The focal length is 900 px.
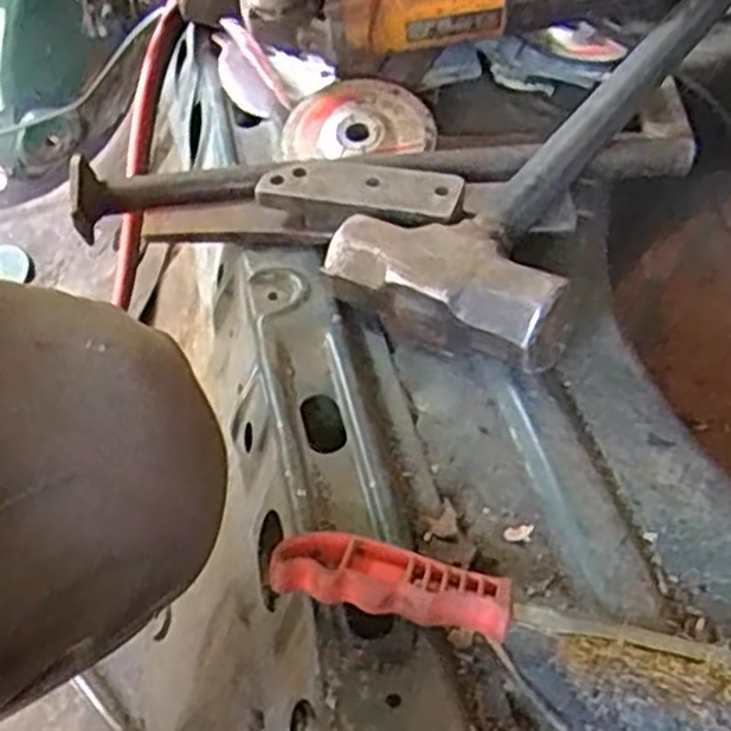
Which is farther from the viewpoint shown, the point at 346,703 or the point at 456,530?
the point at 456,530

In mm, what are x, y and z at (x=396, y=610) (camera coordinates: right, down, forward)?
(12, 97, 350)

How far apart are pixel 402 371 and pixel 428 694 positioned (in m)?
0.188

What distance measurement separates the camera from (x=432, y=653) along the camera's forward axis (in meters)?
0.358

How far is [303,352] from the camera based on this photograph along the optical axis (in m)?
0.480

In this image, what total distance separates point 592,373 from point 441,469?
95 millimetres

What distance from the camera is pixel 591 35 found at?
2.215 ft

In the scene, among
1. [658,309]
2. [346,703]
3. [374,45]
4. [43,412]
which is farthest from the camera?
[658,309]

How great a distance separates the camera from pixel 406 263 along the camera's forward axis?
0.466m

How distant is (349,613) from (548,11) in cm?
42.3

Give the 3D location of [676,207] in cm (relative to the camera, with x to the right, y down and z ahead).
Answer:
(24.7, -12.4, 76.8)

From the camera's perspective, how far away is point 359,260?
480mm

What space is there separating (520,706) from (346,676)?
0.225 ft

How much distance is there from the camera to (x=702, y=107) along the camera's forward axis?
72.1 cm

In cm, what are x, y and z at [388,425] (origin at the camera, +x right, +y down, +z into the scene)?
(1.1, 3.1, 45.9)

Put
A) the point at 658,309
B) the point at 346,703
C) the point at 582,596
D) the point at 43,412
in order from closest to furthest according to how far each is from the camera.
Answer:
the point at 43,412 < the point at 346,703 < the point at 582,596 < the point at 658,309

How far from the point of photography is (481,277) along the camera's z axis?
0.450m

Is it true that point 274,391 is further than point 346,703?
Yes

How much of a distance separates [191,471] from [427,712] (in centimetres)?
12.8

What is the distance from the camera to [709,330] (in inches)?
27.17

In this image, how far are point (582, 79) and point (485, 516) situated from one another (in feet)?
1.222

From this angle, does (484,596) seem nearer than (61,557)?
No

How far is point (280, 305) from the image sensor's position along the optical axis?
512 mm
